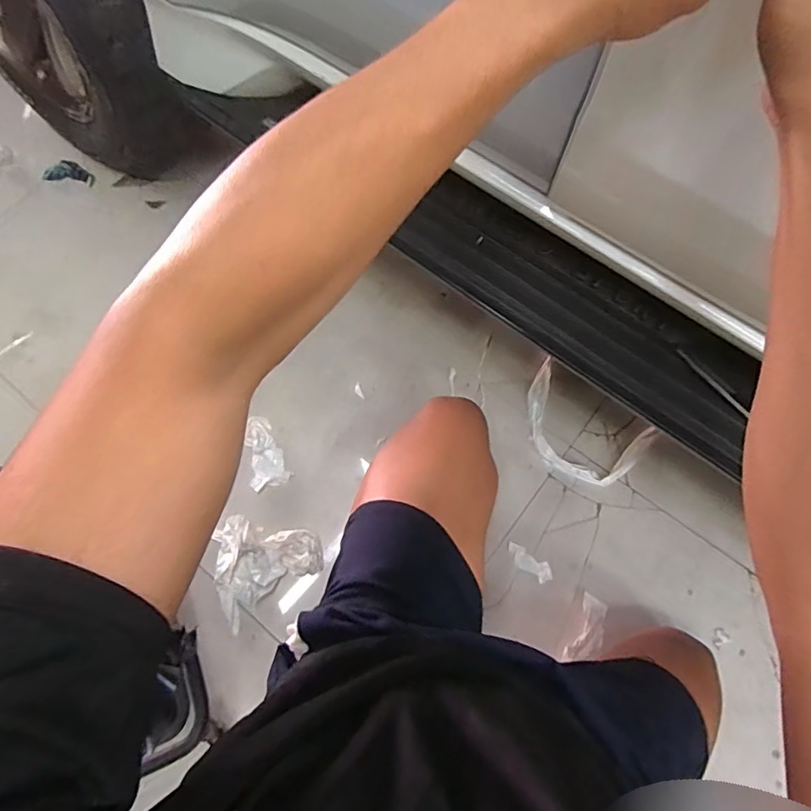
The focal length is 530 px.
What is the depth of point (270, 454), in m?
0.988
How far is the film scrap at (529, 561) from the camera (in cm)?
93.4
